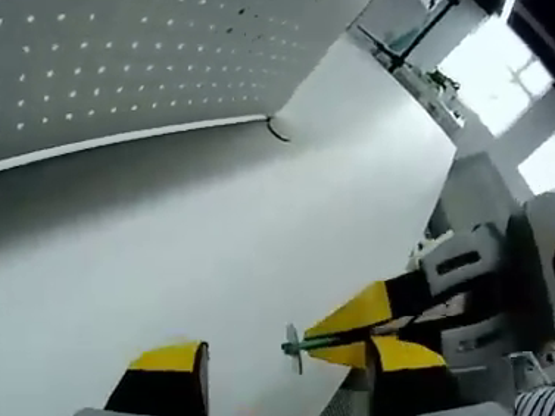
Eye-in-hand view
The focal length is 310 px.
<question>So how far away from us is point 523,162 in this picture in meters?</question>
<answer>The distance between the lens and point 523,162 is 4.01 metres.</answer>
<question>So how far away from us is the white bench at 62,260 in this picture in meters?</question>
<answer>The distance between the lens and the white bench at 62,260 is 0.22 metres.</answer>
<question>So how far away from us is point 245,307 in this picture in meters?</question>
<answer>The distance between the lens and point 245,307 is 0.30 metres.</answer>
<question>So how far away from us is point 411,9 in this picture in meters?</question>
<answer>The distance between the lens and point 411,9 is 4.05 metres.</answer>
